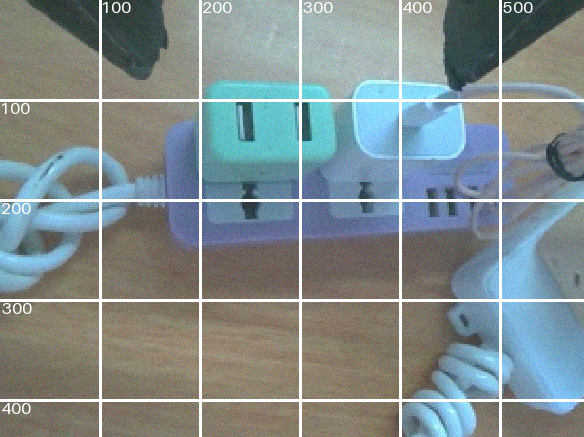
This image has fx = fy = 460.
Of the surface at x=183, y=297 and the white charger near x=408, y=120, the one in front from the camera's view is the white charger near x=408, y=120.
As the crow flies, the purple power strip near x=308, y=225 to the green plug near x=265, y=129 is 2.3in.
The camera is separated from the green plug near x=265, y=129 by 5.3in.
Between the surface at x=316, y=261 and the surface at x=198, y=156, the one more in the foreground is the surface at x=198, y=156.
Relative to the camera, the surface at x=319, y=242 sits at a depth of 8.5in.
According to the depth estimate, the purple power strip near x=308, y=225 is 7.2in from the camera.
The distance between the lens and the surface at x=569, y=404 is 8.0in.
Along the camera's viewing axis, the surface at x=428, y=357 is 8.8in out.
